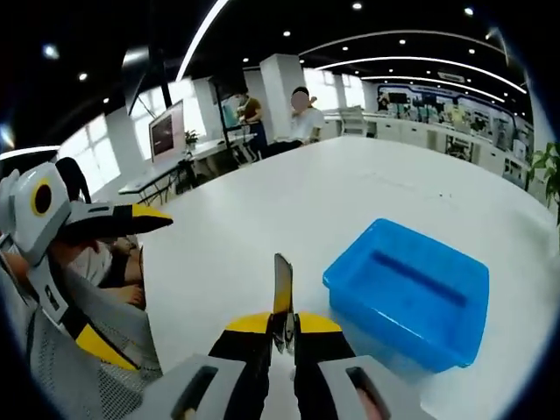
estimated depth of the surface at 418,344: 86 mm
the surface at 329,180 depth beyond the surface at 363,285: 287 mm
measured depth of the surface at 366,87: 4965 mm
